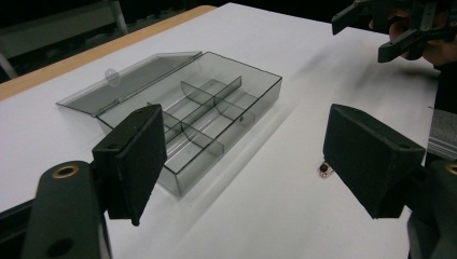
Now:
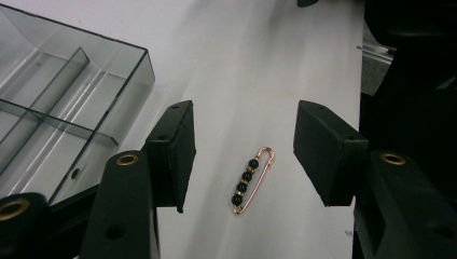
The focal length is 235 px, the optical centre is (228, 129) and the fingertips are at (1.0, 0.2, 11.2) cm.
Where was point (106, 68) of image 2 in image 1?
[248, 90]
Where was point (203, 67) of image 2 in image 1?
[307, 100]
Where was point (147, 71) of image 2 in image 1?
[274, 92]
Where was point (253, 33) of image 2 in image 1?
[345, 86]
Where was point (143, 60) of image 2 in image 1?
[276, 84]
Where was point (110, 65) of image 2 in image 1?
[252, 88]
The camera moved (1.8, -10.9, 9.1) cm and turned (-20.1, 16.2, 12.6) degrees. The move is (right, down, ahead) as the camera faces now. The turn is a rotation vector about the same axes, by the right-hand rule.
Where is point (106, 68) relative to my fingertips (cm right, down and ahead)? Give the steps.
Same point in image 1: (248, 90)
Lens distortion: small
Corrected for the turn = (248, 90) rotated by (20.1, -16.2, -12.6) degrees = (158, -2)
Parallax in y = -2 - 68 = -70 px
Pixels from centre = -2 - 129 = -131 px
Depth = (focal length * move down - pixels from centre * move ahead) / parallax = (235 * (-10.9) - (-131) * 9.1) / (-70) = (-2561.5 - (-1192.1)) / (-70) = -1369.4 / (-70) = 19.6 cm
Right of the camera = (x - centre x) * depth / focal length = (106 - 228) * 19.6 / 235 = -10.2 cm
Down from the camera = (y - centre y) * depth / focal length = (68 - 129) * 19.6 / 235 = -5.1 cm
Offset = (right, down, depth) - fingertips = (-10.2, -5.1, 19.6) - (1.0, 0.2, 11.2) = (-11.2, -5.3, 8.4) cm
Between the fingers? no
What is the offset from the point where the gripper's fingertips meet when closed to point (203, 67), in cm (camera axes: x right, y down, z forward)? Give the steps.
Same point in image 1: (307, 100)
Lens distortion: small
Corrected for the turn = (307, 100) rotated by (20.1, -16.2, -12.6) degrees = (225, 2)
Parallax in y = 2 - 67 = -65 px
Pixels from centre = 2 - 129 = -127 px
Depth = (focal length * move down - pixels from centre * move ahead) / parallax = (235 * (-10.9) - (-127) * 9.1) / (-65) = (-2561.5 - (-1155.7)) / (-65) = -1405.8 / (-65) = 21.6 cm
Right of the camera = (x - centre x) * depth / focal length = (203 - 228) * 21.6 / 235 = -2.3 cm
Down from the camera = (y - centre y) * depth / focal length = (67 - 129) * 21.6 / 235 = -5.7 cm
Offset = (right, down, depth) - fingertips = (-2.3, -5.7, 21.6) - (1.0, 0.2, 11.2) = (-3.3, -5.9, 10.4) cm
Between the fingers? no
